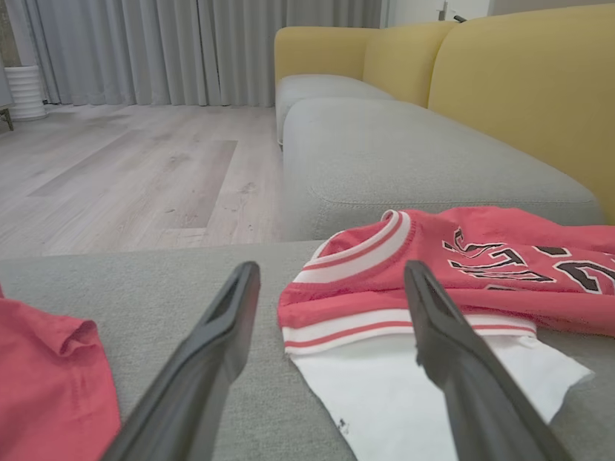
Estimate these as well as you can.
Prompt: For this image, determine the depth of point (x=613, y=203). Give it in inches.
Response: 24.9

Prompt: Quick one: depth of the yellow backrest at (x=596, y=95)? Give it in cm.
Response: 67.9

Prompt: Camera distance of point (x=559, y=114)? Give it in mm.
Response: 771

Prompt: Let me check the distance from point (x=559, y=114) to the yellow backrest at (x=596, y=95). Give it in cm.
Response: 9.3

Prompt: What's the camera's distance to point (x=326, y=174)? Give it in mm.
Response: 643

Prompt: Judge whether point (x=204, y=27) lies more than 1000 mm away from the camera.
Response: Yes

